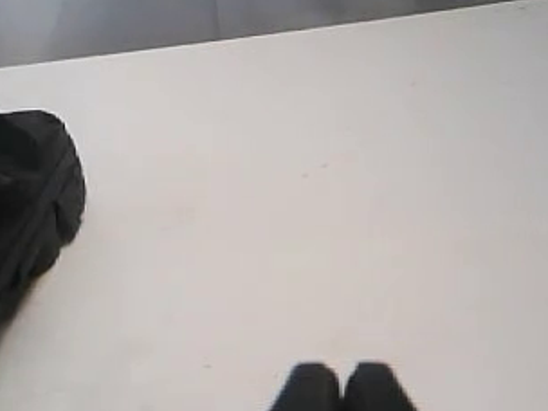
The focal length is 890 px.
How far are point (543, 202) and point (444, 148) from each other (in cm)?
7.7

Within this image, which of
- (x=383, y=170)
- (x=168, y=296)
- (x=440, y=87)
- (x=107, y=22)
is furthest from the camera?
(x=107, y=22)

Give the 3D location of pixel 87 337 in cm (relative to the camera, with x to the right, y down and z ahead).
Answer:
(-8.7, 6.2, 41.9)

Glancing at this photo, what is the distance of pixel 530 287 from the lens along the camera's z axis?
39.5 centimetres

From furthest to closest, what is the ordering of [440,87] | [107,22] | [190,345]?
[107,22] > [440,87] > [190,345]

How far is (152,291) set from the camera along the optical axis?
1.446 feet

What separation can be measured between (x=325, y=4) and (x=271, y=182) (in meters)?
0.33

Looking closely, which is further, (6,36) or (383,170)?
(6,36)

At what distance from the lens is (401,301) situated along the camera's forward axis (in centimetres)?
40.2

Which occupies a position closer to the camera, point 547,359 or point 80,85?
point 547,359

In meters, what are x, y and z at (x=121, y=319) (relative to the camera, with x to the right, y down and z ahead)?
(-0.072, 0.055, 0.426)

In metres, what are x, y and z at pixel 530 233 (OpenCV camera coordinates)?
(0.126, 0.014, 0.428)

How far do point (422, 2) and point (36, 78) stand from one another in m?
0.34

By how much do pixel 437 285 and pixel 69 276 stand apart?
0.19m

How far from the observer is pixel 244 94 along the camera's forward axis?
23.78 inches

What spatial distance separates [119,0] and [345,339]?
50.6 cm

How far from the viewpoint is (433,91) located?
0.57m

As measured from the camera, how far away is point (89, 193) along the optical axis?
0.53 metres

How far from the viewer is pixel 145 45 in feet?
2.69

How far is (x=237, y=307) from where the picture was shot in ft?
1.38

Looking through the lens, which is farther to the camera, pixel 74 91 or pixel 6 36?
pixel 6 36

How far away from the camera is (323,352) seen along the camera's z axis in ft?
1.26

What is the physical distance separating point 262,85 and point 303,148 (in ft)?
0.32
